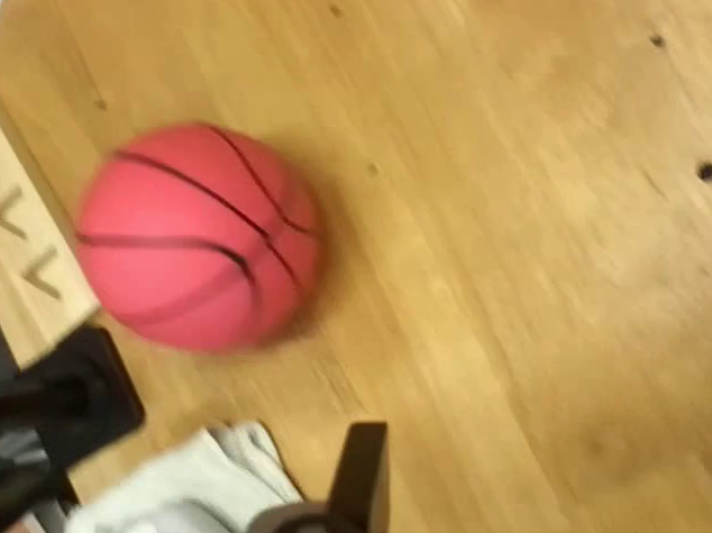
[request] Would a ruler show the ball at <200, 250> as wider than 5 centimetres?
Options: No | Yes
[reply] Yes
